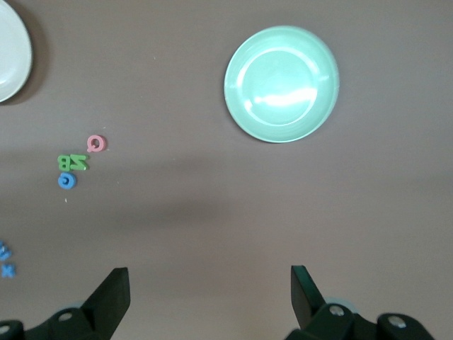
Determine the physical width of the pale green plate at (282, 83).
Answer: approx. 19.9 centimeters
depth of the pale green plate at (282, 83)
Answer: approx. 49.5 centimeters
